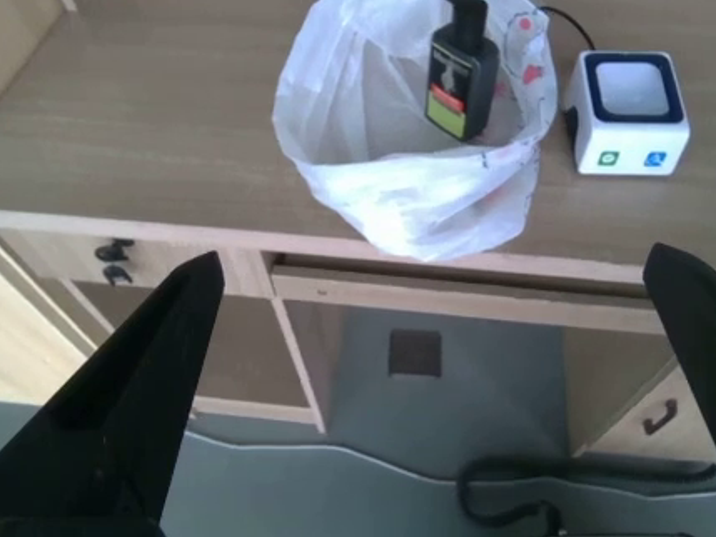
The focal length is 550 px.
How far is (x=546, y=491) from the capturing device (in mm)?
1007

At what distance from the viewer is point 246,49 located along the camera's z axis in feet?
2.126

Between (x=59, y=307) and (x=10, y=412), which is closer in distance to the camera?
(x=59, y=307)

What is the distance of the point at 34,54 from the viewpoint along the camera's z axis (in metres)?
0.651

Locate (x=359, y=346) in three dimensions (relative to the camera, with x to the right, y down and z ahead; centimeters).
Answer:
(0.6, 17.2, 120.2)

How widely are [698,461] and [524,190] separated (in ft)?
2.841

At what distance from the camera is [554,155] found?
535 mm

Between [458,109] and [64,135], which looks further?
[64,135]

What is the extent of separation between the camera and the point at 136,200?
1.695 feet

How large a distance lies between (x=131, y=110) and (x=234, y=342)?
22.78 inches

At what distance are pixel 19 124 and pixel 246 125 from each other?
0.236 metres

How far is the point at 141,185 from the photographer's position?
528 millimetres

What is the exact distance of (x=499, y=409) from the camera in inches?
43.34

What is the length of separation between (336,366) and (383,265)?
0.599 meters

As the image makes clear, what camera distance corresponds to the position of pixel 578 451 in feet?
3.201

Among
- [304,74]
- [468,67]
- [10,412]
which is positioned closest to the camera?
[468,67]

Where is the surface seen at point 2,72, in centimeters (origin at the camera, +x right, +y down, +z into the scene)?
(-38.1, -21.0, 61.0)

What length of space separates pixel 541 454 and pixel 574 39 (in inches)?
29.85

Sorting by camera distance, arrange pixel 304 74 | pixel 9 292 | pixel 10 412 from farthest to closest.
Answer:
1. pixel 10 412
2. pixel 9 292
3. pixel 304 74

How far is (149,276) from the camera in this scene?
0.601m

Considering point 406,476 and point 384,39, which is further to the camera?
point 406,476

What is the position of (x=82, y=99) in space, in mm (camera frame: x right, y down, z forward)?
(-293, -180, 602)

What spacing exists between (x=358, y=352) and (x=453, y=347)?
20.8cm
